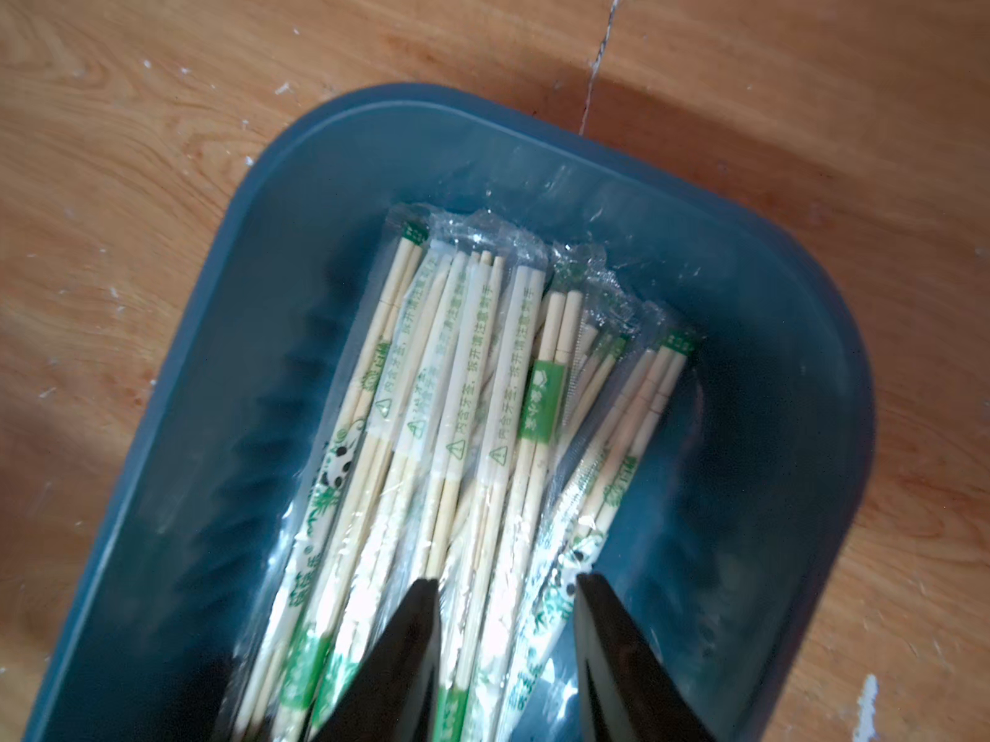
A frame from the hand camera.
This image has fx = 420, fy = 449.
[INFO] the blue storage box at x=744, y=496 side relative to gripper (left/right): Right
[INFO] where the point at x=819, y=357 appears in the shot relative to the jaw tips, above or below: Above
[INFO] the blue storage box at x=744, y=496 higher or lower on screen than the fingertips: Higher
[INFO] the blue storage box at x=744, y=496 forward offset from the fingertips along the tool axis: 0.031 m
